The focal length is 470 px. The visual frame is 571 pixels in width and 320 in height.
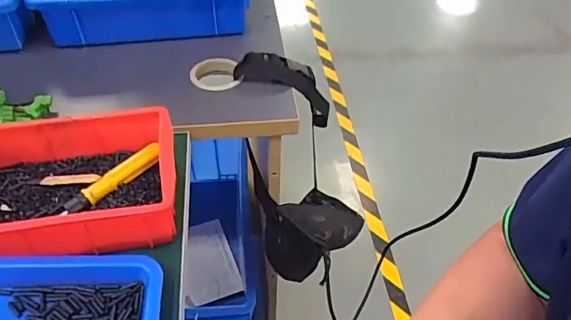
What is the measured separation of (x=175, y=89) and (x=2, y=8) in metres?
0.265

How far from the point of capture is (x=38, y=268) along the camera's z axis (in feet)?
1.224

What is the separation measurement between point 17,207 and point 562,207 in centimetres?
45.4

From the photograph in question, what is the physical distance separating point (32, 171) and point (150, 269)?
180 mm

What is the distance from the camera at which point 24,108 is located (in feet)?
1.683

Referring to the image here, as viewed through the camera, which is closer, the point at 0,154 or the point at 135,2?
the point at 0,154

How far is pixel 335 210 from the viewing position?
2.527 ft

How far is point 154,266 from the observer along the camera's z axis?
392 mm

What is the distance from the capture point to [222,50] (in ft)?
2.355

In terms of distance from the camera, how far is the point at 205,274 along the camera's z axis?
109.6cm

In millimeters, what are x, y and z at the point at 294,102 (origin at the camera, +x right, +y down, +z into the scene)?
(12, -75, 608)

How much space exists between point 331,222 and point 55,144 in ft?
1.410

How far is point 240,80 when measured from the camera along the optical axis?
0.588 metres

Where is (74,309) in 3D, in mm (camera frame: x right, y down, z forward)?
(-164, 116, 370)

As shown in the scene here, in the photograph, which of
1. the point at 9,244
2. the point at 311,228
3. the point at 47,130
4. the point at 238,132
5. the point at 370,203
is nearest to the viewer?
the point at 9,244

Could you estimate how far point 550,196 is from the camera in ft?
1.075

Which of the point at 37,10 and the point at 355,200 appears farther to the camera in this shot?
the point at 355,200

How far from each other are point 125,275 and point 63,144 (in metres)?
0.159

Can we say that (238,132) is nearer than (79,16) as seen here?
Yes

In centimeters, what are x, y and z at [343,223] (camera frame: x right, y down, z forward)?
(9.3, 10.1, 75.5)

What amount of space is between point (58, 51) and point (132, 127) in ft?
0.863

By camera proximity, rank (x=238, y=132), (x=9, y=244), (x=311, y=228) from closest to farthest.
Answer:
1. (x=9, y=244)
2. (x=238, y=132)
3. (x=311, y=228)

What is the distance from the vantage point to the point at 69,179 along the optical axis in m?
0.457
